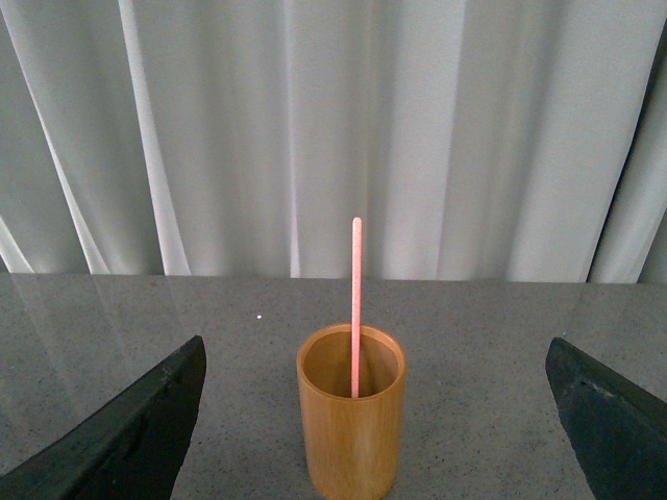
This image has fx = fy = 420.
**In the wrist camera's image, what's the vertical gap between the cup and the gripper's pointing direction? A rough figure will do.**
Just 190 millimetres down.

**What is the remaining forward travel for the fingers to reach the cup? A rough figure will do.**
Around 117 millimetres to go.

